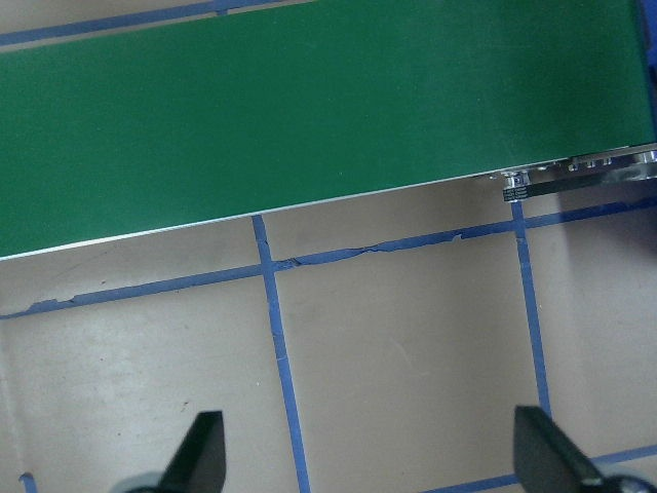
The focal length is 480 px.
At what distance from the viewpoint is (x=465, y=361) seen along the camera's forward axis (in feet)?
1.486

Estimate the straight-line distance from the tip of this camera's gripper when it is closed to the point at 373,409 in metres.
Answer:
0.308

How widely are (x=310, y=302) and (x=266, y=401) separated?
10.1cm

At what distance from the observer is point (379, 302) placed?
1.463ft

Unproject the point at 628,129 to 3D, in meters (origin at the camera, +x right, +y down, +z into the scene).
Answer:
(0.234, -0.092, 0.373)

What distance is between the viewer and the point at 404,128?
0.366 m

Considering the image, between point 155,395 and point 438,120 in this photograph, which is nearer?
point 438,120

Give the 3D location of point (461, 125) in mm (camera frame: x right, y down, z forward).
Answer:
(101, -93, 368)

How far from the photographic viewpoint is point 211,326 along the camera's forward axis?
1.442 feet

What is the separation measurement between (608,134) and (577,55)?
6.6 cm

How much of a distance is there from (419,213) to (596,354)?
0.221 metres

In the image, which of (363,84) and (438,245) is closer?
(363,84)

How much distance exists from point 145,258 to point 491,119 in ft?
1.043

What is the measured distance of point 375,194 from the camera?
0.440m

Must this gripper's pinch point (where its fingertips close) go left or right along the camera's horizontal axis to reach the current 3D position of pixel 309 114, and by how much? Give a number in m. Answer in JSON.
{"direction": "left", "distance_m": 0.028}

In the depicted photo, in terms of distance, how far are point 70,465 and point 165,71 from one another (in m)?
0.363

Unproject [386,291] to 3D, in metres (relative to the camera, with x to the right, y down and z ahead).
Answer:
(0.052, 0.042, 0.446)

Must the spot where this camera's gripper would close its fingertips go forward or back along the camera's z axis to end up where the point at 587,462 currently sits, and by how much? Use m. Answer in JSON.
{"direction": "back", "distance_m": 0.048}

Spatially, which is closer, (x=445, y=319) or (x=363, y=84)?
(x=363, y=84)

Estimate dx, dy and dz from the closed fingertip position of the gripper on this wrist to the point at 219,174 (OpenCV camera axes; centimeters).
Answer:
(-9.6, -11.2, 19.9)

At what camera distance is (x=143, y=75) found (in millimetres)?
356

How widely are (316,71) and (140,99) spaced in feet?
0.440

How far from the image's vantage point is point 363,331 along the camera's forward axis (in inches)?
17.59

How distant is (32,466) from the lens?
0.438 meters

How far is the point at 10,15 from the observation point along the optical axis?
0.417 metres
